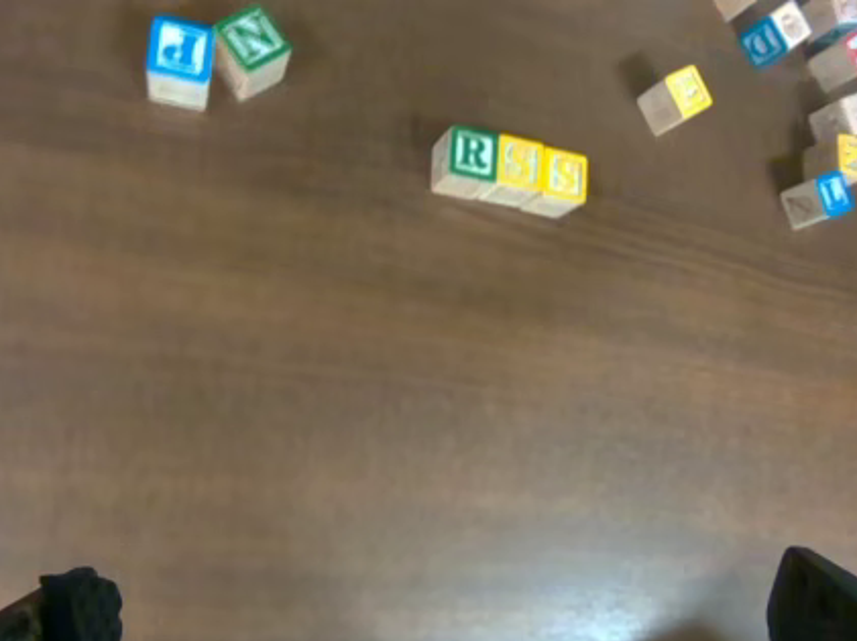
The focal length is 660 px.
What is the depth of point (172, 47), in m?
0.329
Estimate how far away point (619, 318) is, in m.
0.445
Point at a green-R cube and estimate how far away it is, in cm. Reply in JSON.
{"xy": [253, 47], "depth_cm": 34.3}
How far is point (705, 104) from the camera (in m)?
0.450
